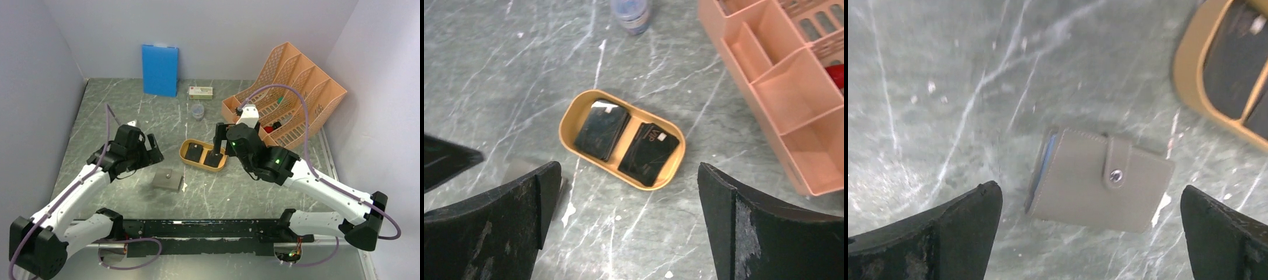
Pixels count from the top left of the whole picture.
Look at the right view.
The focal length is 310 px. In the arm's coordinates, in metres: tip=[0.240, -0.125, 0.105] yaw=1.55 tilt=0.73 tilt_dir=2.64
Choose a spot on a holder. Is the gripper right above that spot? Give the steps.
Holder: pixel (1098, 181)
Spot straight below the gripper: (1051, 149)
Offset right in the image ~ 0.036 m
Offset up in the image ~ -0.028 m
Image right, in the arm's axes = (cos(yaw), sin(yaw)) = (cos(1.55), sin(1.55)) = (0.021, 1.000)
Image up, in the arm's axes = (-sin(yaw), cos(yaw)) = (-1.000, 0.021)
Move = offset right * image right + offset up * image up = 0.036 * (0.021, 1.000) + (-0.028) * (-1.000, 0.021) = (0.029, 0.035) m
Goal = tip + move = (0.240, -0.125) + (0.029, 0.035) = (0.269, -0.090) m
Length of the move = sqrt(0.029**2 + 0.035**2) = 0.045 m
Lined up (within 0.02 m)? 0.045 >= 0.02, so no
